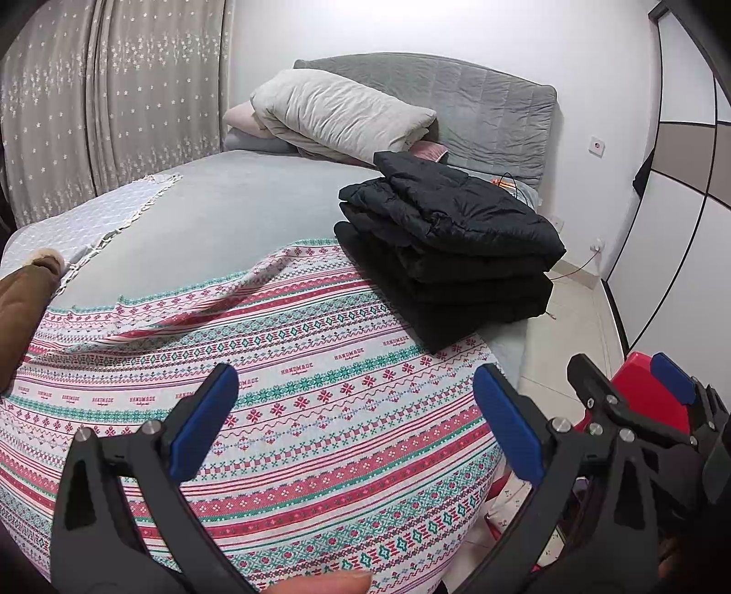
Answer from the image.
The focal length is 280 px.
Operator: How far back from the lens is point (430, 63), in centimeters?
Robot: 117.8 centimeters.
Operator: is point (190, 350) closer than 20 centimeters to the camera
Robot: No.
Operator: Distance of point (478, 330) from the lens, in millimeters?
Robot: 382 millimeters.
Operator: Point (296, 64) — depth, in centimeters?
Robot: 154.7 centimeters.
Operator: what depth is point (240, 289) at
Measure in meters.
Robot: 0.394 meters.
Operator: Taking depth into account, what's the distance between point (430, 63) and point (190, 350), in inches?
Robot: 68.6 inches.
